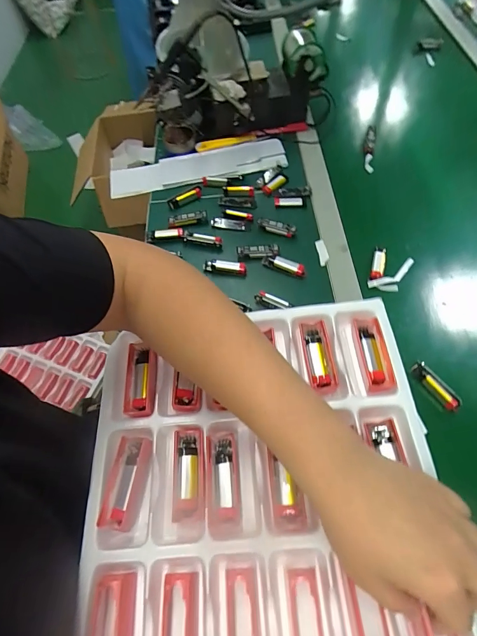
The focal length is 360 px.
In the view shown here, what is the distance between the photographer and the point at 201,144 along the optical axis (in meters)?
0.72

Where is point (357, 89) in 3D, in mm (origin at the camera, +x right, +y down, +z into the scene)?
(348, -671, 1051)

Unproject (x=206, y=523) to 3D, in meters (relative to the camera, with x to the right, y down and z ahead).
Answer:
(-0.028, 0.180, 0.313)

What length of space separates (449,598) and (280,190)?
600 mm

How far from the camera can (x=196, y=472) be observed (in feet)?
1.12

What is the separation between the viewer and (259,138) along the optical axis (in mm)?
741

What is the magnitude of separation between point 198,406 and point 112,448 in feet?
0.30

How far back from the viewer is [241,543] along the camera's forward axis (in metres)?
0.30

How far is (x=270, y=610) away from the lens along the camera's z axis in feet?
0.93

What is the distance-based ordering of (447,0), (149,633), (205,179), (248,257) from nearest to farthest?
(149,633) → (248,257) → (205,179) → (447,0)

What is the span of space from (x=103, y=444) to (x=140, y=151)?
147.0 cm

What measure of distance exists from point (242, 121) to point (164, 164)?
0.18 meters

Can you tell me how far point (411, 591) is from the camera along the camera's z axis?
231 millimetres

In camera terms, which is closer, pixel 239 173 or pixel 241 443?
pixel 241 443

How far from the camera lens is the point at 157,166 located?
28.95 inches

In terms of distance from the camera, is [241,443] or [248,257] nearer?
[241,443]

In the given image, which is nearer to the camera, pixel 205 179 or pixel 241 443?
pixel 241 443

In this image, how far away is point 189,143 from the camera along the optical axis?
28.33 inches

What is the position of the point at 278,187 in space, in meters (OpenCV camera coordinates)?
(0.074, -0.242, 0.663)

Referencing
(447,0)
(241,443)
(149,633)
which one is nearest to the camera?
(149,633)

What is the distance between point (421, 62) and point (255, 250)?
0.79 m

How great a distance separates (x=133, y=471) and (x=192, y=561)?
93mm

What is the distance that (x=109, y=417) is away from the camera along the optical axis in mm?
367
